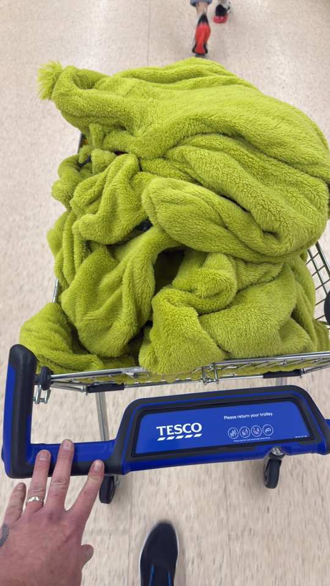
[request] Determine the length of the blanket pom pom. Tell me briefly.
[reply] Best guess, 7.2cm.
[request] how far away is the red and black shoe at (201,36) from the blanket pom pom at (48,79)
Tell me briefly.
[reply] Roughly 130.1cm.
[request] Which one is closer to the lens, the blue plastic panel or the red and black shoe at (201,36), in this image? Tell me briefly.
[reply] The blue plastic panel, I think.
[request] i need the depth for the tesco logo
Tell me briefly.
[reply] I'd say 70.1cm.
[request] The tesco logo, the blue plastic panel: bigger? Tell me briefly.
[reply] It'd be the blue plastic panel.
